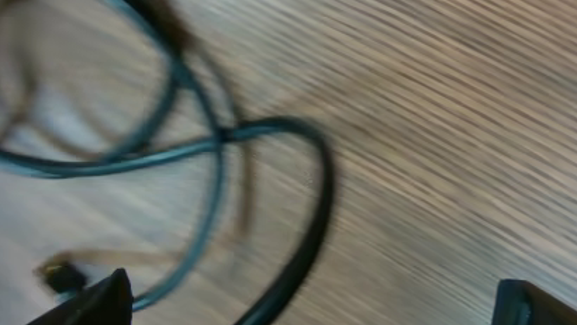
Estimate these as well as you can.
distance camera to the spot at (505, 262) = 0.149 m
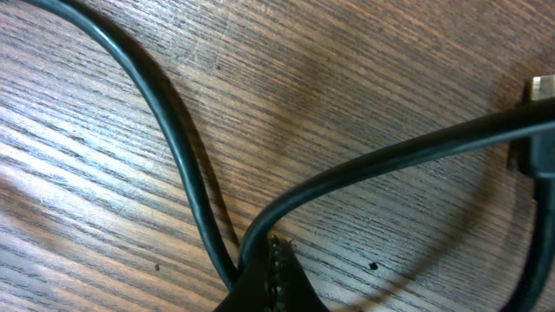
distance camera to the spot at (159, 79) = 0.076 m
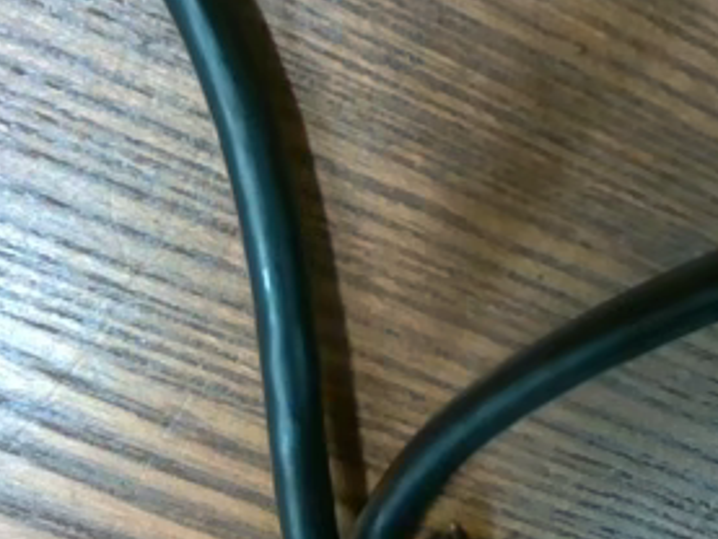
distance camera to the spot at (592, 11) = 0.075 m
